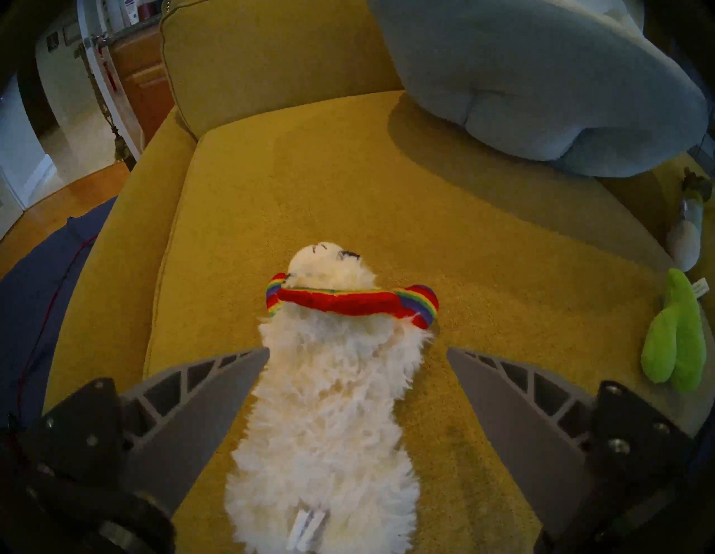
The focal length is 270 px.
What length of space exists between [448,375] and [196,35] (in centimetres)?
67.5

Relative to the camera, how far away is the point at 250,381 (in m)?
0.10

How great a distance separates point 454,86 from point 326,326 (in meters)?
0.28

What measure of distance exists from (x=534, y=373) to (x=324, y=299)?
78 mm

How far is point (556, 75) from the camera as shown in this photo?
175 millimetres

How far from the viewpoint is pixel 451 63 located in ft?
0.75

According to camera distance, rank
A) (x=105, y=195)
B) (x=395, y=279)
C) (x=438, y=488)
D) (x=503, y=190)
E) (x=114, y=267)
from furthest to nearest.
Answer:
(x=105, y=195) > (x=114, y=267) > (x=503, y=190) > (x=395, y=279) > (x=438, y=488)

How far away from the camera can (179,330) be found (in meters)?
0.20

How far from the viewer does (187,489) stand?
2.43 inches

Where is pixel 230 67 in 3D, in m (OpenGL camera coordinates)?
(-0.238, 0.392, -0.439)

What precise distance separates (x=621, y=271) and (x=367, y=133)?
1.054 feet

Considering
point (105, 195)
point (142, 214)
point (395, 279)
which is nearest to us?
point (395, 279)

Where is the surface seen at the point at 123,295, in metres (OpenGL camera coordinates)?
(-0.261, -0.020, -0.267)

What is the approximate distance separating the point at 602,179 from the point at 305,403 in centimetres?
42.7

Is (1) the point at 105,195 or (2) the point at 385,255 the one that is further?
(1) the point at 105,195

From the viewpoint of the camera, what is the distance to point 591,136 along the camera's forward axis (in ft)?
0.74

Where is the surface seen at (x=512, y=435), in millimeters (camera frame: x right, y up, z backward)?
(44, -44, -69)

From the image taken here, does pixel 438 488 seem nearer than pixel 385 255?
Yes

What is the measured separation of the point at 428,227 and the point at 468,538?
0.727 ft

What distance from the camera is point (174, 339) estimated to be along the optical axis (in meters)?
0.20

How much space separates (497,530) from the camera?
11.8 centimetres

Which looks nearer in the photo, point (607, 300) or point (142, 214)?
point (607, 300)

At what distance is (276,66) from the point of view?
1.470 feet
